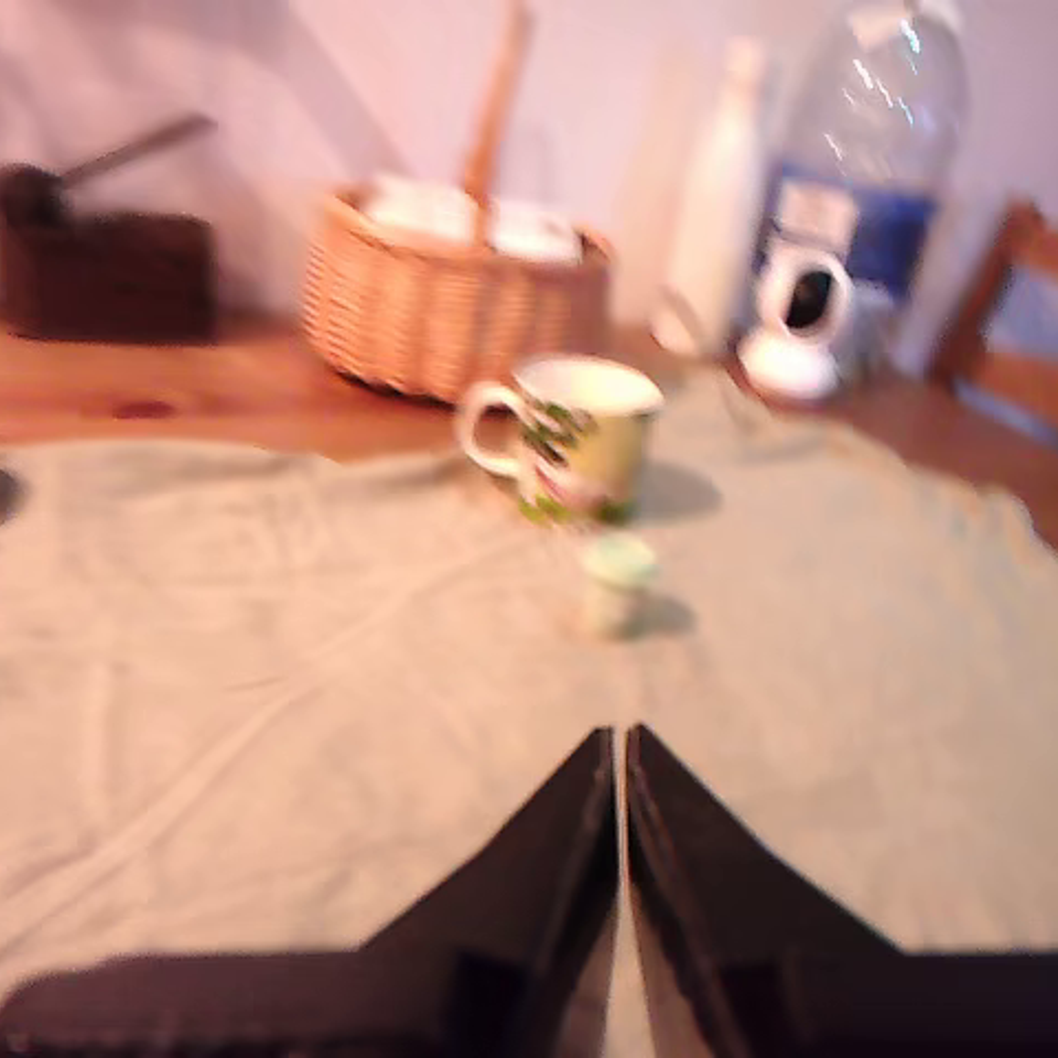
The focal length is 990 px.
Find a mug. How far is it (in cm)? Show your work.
Location: (587, 408)
Edge pixels: (458, 409), (643, 460)
Span in the image = sqrt((643 - 458)^2 + (460 - 409)^2) = 192 px
Physical span: about 10.9 cm
Depth = focal length * physical span / span in the image = 990 * 10.9 / 192 = 56.2 cm
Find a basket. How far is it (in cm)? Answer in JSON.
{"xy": [411, 314], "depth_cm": 66.3}
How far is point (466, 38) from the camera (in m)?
0.809
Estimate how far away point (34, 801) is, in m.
0.331
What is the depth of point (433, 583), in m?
0.490
